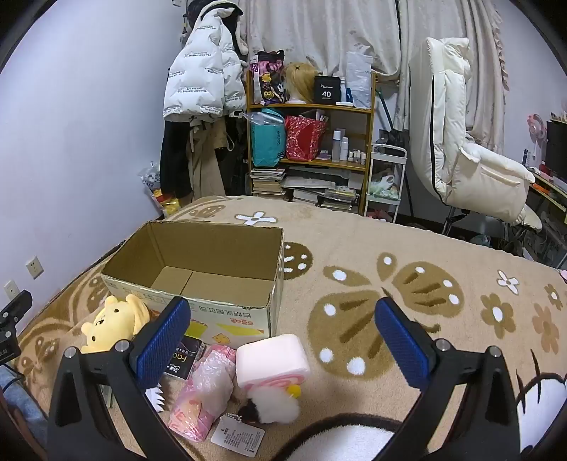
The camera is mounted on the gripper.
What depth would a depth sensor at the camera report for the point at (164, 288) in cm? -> 34.7cm.
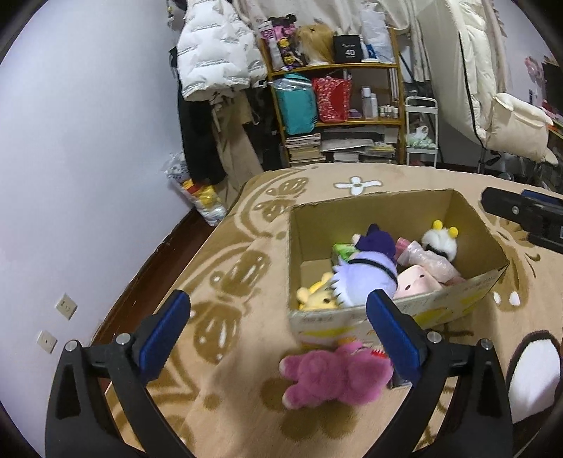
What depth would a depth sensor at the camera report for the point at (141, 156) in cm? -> 90.9cm.
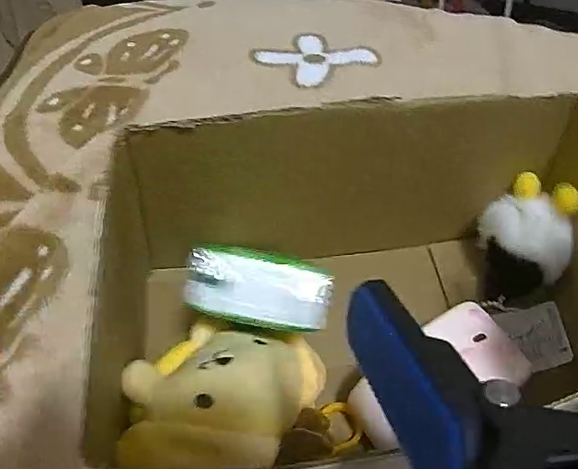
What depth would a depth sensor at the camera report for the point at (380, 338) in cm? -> 10.2cm.
